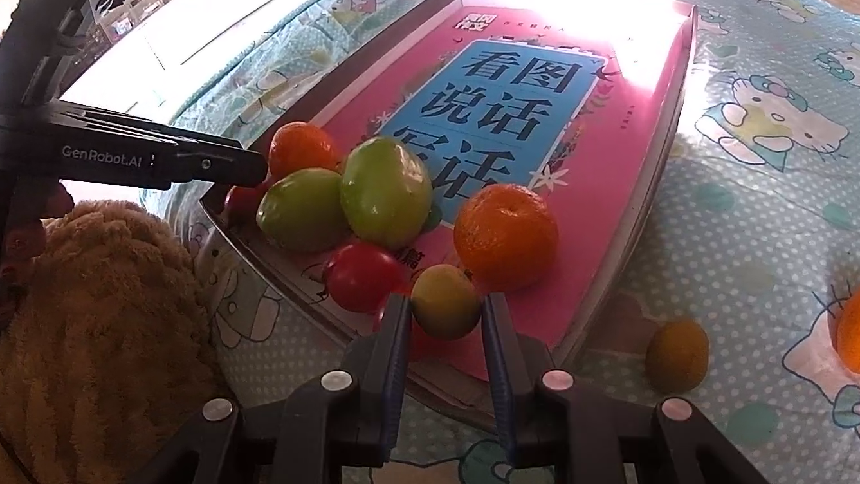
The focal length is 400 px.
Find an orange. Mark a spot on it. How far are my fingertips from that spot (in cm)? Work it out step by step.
Where the fingertips would meet: pixel (451, 312), depth ~ 12.9 cm
Orange: pixel (504, 230), depth ~ 13.9 cm
Ahead = object depth - fingertip depth = 13.9 - 12.9 = 1.0 cm
Right of the fingertips ~ 1.9 cm
Down from the fingertips ~ -2.7 cm
Straight-line distance = sqrt(ahead**2 + right**2 + down**2) = sqrt(1.0**2 + 1.9**2 + (-2.7)**2) = 3.4 cm
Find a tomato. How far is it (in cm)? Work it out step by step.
Position in the image: (361, 274)
Edges: (335, 302), (384, 250)
Apparent size = sqrt((384 - 335)**2 + (302 - 250)**2) = 71 px
True size ~ 2.9 cm
Depth = focal length * true size / apparent size = 400 * 2.9 / 71 = 16.3 cm
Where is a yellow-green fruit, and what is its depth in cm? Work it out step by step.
Position in the image: (444, 297)
Edges: (424, 269), (464, 335)
Apparent size = sqrt((464 - 424)**2 + (335 - 269)**2) = 77 px
True size ~ 2.3 cm
Depth = focal length * true size / apparent size = 400 * 2.3 / 77 = 11.9 cm
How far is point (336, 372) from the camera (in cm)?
8.0
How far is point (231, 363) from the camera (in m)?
0.19
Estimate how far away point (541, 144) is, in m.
0.20
